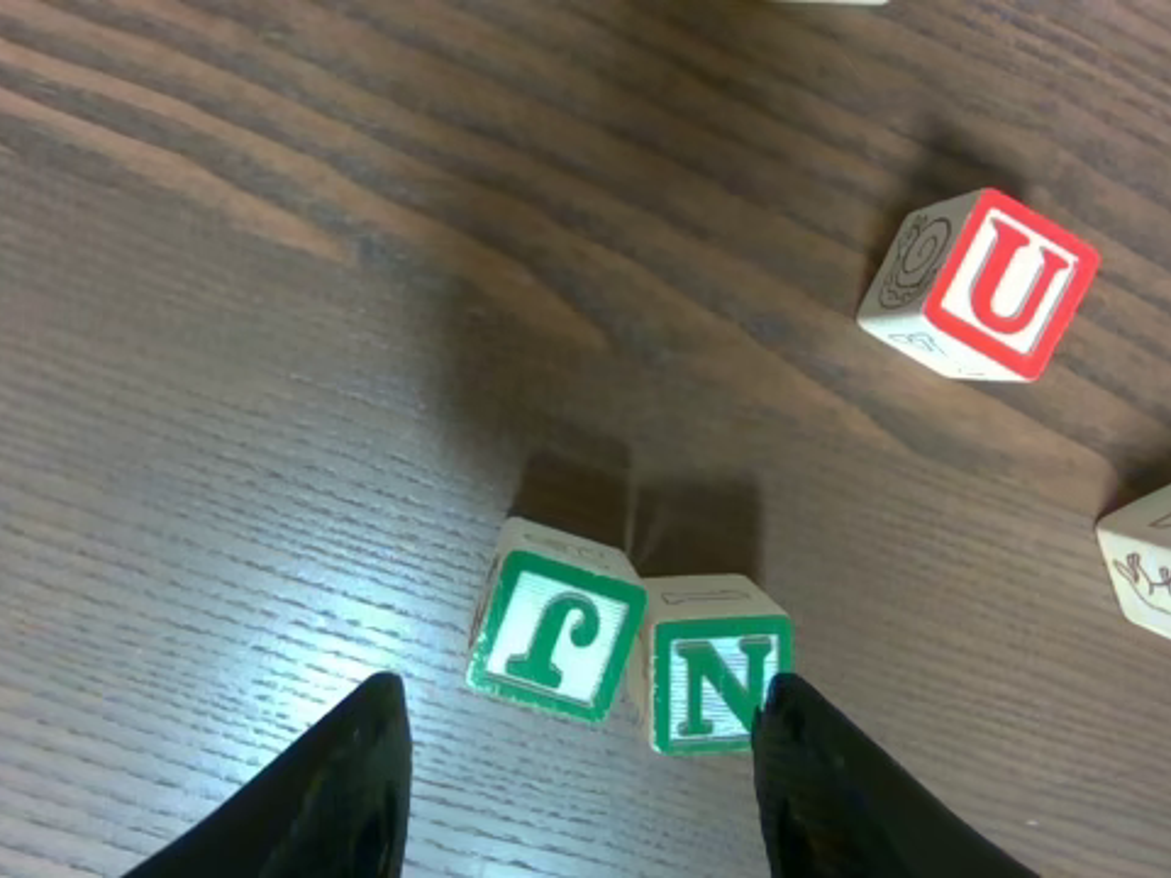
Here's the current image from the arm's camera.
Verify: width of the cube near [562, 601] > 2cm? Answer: Yes
